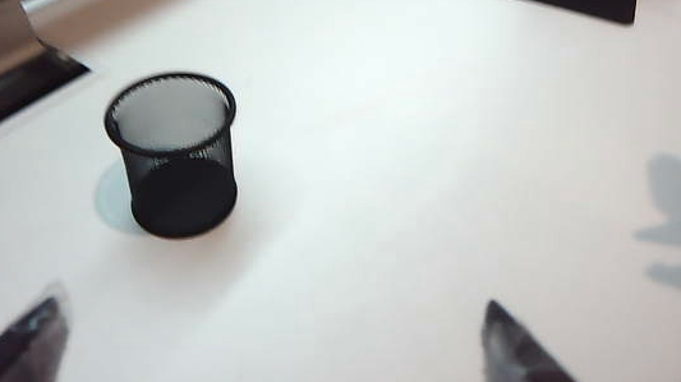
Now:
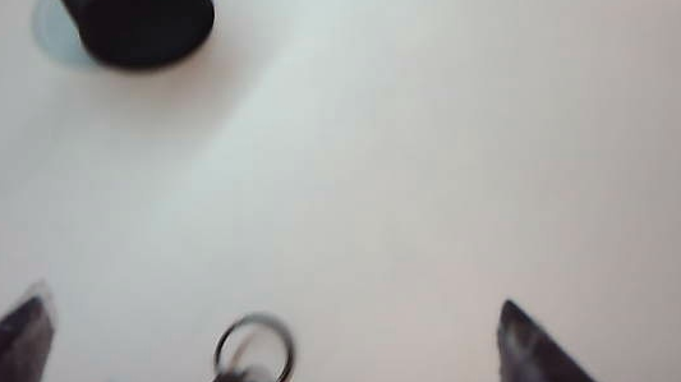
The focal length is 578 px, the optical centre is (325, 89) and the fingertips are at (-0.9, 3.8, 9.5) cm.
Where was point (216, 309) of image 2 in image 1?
out of view
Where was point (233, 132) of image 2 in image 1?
[246, 287]
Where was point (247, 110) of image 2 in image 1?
[258, 271]
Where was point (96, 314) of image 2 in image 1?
out of view
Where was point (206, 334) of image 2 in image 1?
out of view
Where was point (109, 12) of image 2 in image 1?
[159, 187]
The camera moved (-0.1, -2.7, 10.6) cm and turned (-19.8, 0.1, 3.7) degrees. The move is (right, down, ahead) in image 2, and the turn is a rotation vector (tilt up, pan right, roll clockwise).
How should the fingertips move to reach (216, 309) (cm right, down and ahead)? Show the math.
Match in image 1: out of view, so can't triangulate
Depth by eye ~ 28.3 cm
Right of the camera = (x - centre x) * depth / focal length = (216 - 325) * 28.3 / 578 = -5.3 cm
Down from the camera = (y - centre y) * depth / focal length = (309 - 89) * 28.3 / 578 = 10.8 cm
Offset = (right, down, depth) - fingertips = (-5.3, 10.8, 28.3) - (-0.9, 3.8, 9.5) = (-4.4, 7.0, 18.8) cm
Is that point where the fingertips would close? no
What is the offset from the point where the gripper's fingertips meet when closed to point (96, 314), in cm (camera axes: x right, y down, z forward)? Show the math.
Match in image 1: out of view, so can't triangulate
Depth by eye ~ 28.1 cm
Right of the camera = (x - centre x) * depth / focal length = (96 - 325) * 28.1 / 578 = -11.1 cm
Down from the camera = (y - centre y) * depth / focal length = (314 - 89) * 28.1 / 578 = 10.9 cm
Offset = (right, down, depth) - fingertips = (-11.1, 10.9, 28.1) - (-0.9, 3.8, 9.5) = (-10.2, 7.1, 18.6) cm
Is that point where the fingertips would close? no
